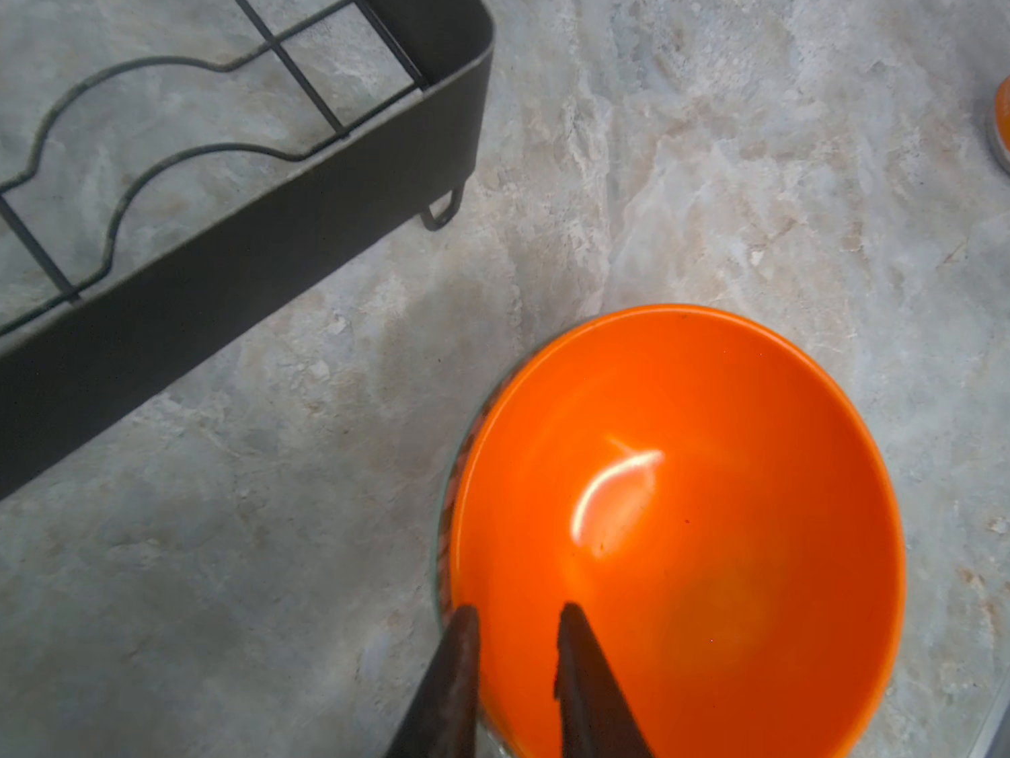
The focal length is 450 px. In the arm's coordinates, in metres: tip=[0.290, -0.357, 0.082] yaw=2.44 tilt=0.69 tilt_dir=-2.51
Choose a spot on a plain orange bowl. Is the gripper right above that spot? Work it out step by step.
Plain orange bowl: pixel (671, 477)
Going straight down, the gripper lands at: (499, 600)
Offset right in the picture ≈ 0.058 m
Offset up in the picture ≈ 0.028 m
Picture right, in the arm's axes = (cos(yaw), sin(yaw)) = (cos(2.44), sin(2.44)) = (-0.764, 0.645)
Picture up, in the arm's axes = (-sin(yaw), cos(yaw)) = (-0.645, -0.764)
Move = offset right × picture right + offset up × picture up = 0.058 × (-0.764, 0.645) + 0.028 × (-0.645, -0.764) = (-0.062, 0.016) m
Target = tip + move = (0.290, -0.357) + (-0.062, 0.016) = (0.228, -0.341) m
Length of the move = √((-0.062)² + 0.016²) = 0.064 m
Lined up (within 0.02 m)? 0.064 ≥ 0.02, so no
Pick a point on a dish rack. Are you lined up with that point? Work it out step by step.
Dish rack: pixel (294, 228)
Going straight down, the gripper lands at: (499, 600)
Offset right in the picture ≈ -0.053 m
Offset up in the picture ≈ 0.084 m
Picture right, in the arm's axes = (cos(yaw), sin(yaw)) = (cos(2.44), sin(2.44)) = (-0.764, 0.645)
Picture up, in the arm's axes = (-sin(yaw), cos(yaw)) = (-0.645, -0.764)
Move = offset right × picture right + offset up × picture up = -0.053 × (-0.764, 0.645) + 0.084 × (-0.645, -0.764) = (-0.014, -0.098) m
Target = tip + move = (0.290, -0.357) + (-0.014, -0.098) = (0.276, -0.455) m
Length of the move = √((-0.014)² + (-0.098)²) = 0.099 m
Lined up (within 0.02 m)? 0.099 ≥ 0.02, so no
